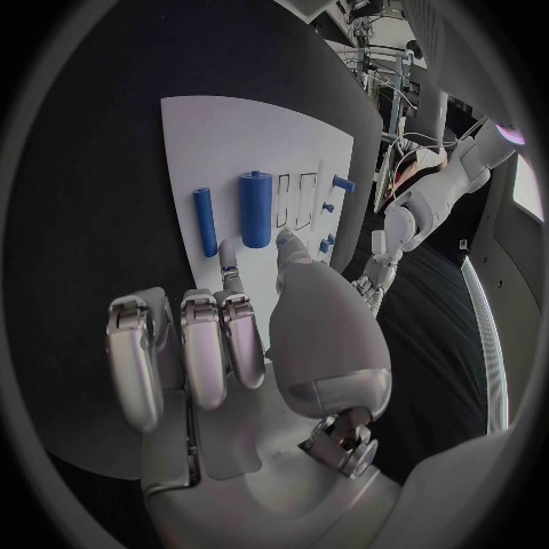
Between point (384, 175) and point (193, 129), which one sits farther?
point (384, 175)

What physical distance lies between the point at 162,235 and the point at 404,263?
2.17m

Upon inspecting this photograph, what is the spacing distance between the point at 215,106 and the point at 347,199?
0.41 m

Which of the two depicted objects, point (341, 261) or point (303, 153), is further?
point (341, 261)

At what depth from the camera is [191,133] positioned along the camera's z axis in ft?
0.31

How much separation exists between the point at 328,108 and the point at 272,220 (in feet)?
0.65

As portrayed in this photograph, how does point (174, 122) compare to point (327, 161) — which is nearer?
point (174, 122)

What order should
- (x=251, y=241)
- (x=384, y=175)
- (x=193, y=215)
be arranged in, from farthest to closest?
1. (x=384, y=175)
2. (x=251, y=241)
3. (x=193, y=215)

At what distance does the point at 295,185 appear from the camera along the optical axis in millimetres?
206

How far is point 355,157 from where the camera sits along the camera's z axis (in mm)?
339

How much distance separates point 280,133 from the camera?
6.21 inches

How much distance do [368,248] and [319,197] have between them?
1603mm

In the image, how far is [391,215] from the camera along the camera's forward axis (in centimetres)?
30.1

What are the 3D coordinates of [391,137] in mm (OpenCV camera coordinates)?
(1004, -905, 844)

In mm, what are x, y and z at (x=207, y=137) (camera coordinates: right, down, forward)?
(-54, -94, 106)

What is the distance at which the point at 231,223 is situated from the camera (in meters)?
0.16

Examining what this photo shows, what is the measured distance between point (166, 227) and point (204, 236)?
35 mm

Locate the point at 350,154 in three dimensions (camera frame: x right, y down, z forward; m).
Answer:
(0.198, -0.236, 0.307)

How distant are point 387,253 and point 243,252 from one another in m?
0.36

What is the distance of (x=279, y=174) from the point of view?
183 mm

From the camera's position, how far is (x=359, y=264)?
1.34 meters

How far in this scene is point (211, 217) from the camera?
0.409 ft

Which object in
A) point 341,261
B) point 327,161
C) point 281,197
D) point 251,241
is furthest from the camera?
point 341,261
